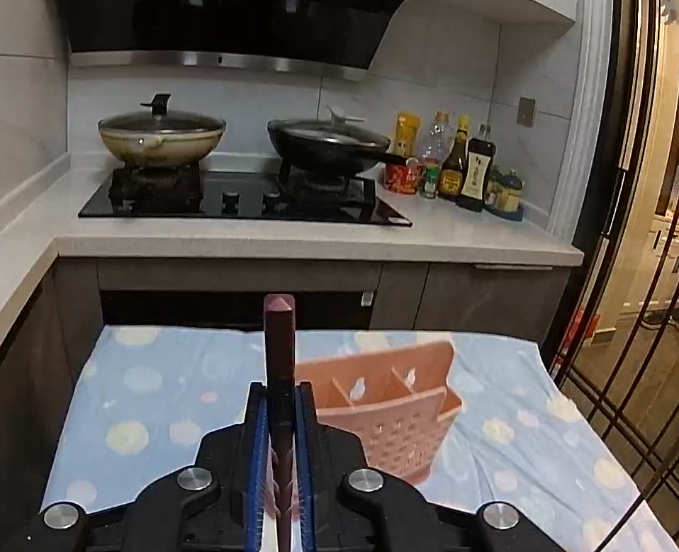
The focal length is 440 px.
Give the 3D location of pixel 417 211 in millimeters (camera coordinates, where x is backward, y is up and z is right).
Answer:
(-1196, 178, 218)

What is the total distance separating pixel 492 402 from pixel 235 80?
3.686ft

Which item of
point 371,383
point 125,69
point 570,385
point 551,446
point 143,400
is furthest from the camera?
point 570,385

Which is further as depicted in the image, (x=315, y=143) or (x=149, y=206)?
(x=315, y=143)

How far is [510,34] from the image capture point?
132.8 cm

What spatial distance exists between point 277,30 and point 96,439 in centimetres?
111.5

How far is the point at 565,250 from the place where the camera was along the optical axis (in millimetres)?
1125

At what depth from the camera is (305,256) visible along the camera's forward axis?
0.87 meters

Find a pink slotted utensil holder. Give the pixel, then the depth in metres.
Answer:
[383, 409], 0.324 metres

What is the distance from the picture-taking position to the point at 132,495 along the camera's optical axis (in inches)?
13.22

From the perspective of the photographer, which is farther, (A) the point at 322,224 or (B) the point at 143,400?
(A) the point at 322,224

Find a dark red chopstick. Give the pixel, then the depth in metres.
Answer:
(280, 346), 0.099 metres

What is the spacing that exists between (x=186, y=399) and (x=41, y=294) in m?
0.41

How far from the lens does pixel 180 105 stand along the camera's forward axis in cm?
118.5

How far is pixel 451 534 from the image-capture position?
7.2 centimetres

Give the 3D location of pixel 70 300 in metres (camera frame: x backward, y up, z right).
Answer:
(-0.762, -0.048, -0.540)

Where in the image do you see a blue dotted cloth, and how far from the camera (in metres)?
(152, 388), 0.477 metres

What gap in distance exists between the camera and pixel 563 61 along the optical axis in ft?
3.65

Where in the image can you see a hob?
(244, 197)

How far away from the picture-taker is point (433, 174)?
1.35 meters

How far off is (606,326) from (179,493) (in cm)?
277.7
